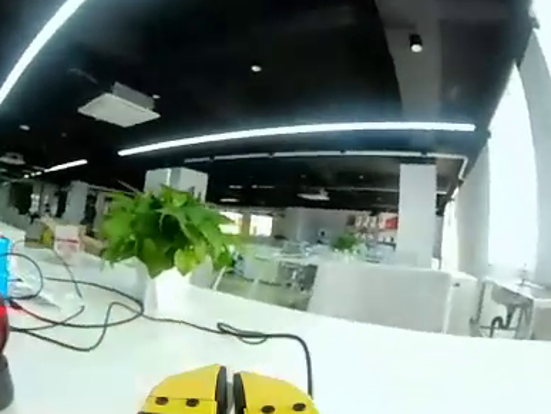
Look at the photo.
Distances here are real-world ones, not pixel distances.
Let me check the distance from the point at (27,346) to the point at (466,171). Use a full sentence.
The real-world distance between the point at (27,346) and the point at (466,171) is approximately 19.3 ft.
Compute the depth of the point at (457,127) in camera coordinates. Use a full sentence.
From the viewpoint of this photo, the point at (457,127) is 10.7 ft away.
Depth check: which is nearer the camera, the point at (66,187) or the point at (27,346)? Use a full sentence.
Between the point at (66,187) and the point at (27,346), the lens is nearest to the point at (27,346).
how far away is the point at (144,46) from the point at (457,127)
Use a full sentence.
A string stretched from the point at (457,127) to the point at (144,46) would measure 12.4 ft.
In this picture, how far from the camera is the point at (144,46)? Use a full sentence.
The camera is separated from the point at (144,46) by 8.5 ft.
Quick one: the point at (417,111) nearer the lens than the point at (424,71)?
no
Less than 30 ft from the camera: is that where the point at (466,171) is?
yes
Please give distance of the point at (424,71) from the point at (66,187). Use a full sentence.
Between the point at (424,71) and the point at (66,187), the distance is 19.4 ft.
